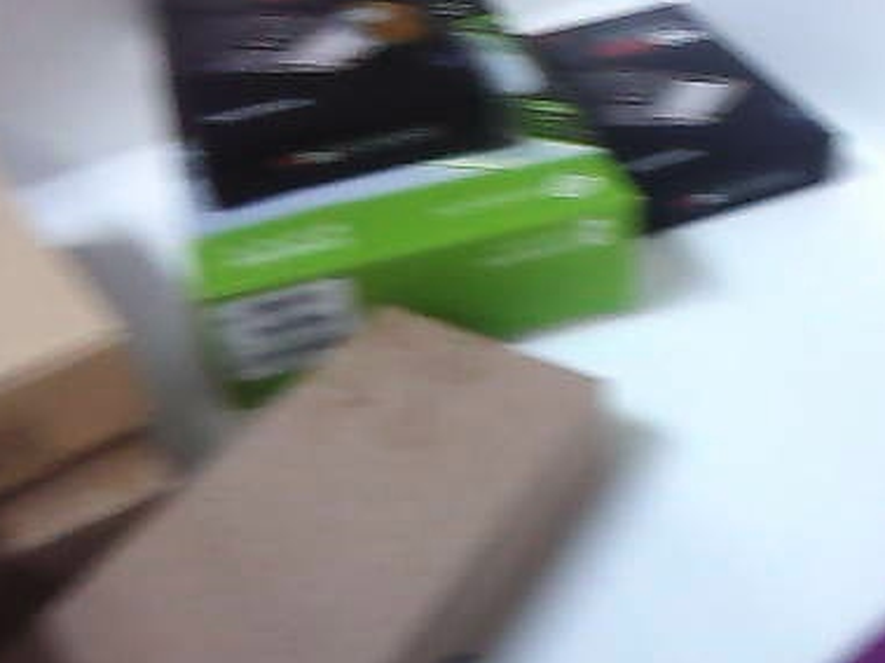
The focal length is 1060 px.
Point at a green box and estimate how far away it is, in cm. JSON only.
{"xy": [509, 240], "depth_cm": 33.1}
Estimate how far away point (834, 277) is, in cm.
38.6
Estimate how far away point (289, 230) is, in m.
0.323
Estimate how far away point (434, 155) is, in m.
0.351
